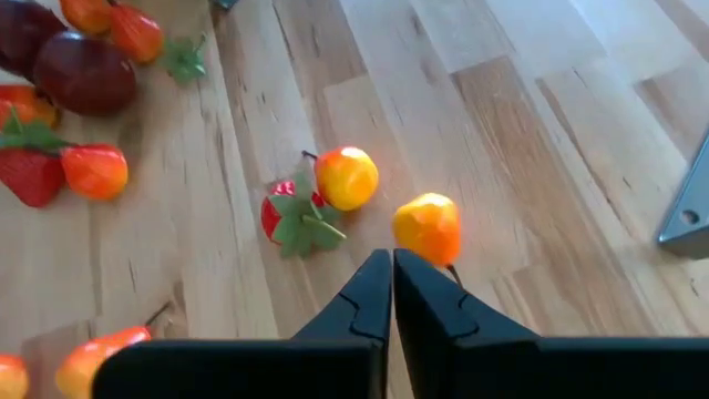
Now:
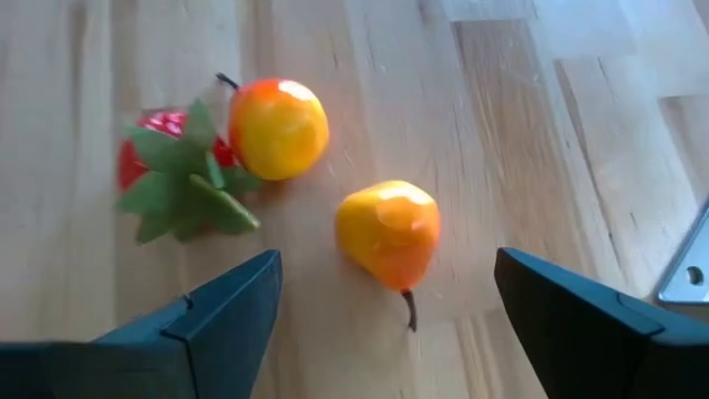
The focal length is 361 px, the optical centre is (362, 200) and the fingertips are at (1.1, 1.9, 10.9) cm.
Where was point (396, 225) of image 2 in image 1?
[429, 222]
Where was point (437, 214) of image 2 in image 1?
[455, 210]
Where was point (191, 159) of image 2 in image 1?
[301, 206]
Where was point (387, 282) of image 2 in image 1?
[434, 261]
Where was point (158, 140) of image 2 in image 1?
[283, 199]
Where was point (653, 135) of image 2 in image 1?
[633, 116]
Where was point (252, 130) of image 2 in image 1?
[331, 182]
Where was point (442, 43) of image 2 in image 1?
[446, 92]
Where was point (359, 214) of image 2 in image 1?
[405, 219]
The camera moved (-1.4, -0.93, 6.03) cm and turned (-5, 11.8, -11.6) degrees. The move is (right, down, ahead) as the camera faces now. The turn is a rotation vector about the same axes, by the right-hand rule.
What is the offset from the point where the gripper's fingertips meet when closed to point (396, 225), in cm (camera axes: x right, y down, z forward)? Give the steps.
In image 1: (429, 222)
Lens distortion: small
Corrected for the turn = (429, 222) rotated by (5, -11.8, 11.6) degrees = (352, 196)
Parallax in x = 352 - 396 = -44 px
Pixels from centre = 352 - 362 = -10 px
Depth = (focal length * move right - pixels from centre * move ahead) / parallax = (361 * (-1.4) - (-10) * 6.03) / (-44) = (-505.4 - (-60.3)) / (-44) = -445.1 / (-44) = 10.1 cm
Right of the camera = (x - centre x) * depth / focal length = (396 - 362) * 10.1 / 361 = 1.0 cm
Down from the camera = (y - centre y) * depth / focal length = (225 - 200) * 10.1 / 361 = 0.7 cm
From the fingertips = (right, down, depth) - fingertips = (1.0, 0.7, 10.1) - (1.1, 1.9, 10.9) = (-0.1, -1.2, -0.8) cm
Is that point where the fingertips would close? maybe
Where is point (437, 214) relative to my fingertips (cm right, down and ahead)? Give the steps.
In image 1: (455, 210)
Lens distortion: small
Corrected for the turn = (455, 210) rotated by (5, -11.8, 11.6) degrees = (378, 189)
Parallax in x = 378 - 437 = -59 px
Pixels from centre = 378 - 362 = 16 px
Depth = (focal length * move right - pixels from centre * move ahead) / parallax = (361 * (-1.4) - 16 * 6.03) / (-59) = (-505.4 - 96.48) / (-59) = -601.88 / (-59) = 10.2 cm
Right of the camera = (x - centre x) * depth / focal length = (437 - 362) * 10.2 / 361 = 2.1 cm
Down from the camera = (y - centre y) * depth / focal length = (214 - 200) * 10.2 / 361 = 0.4 cm
From the fingertips = (right, down, depth) - fingertips = (2.1, 0.4, 10.2) - (1.1, 1.9, 10.9) = (1.0, -1.5, -0.7) cm
Is that point where the fingertips would close? maybe
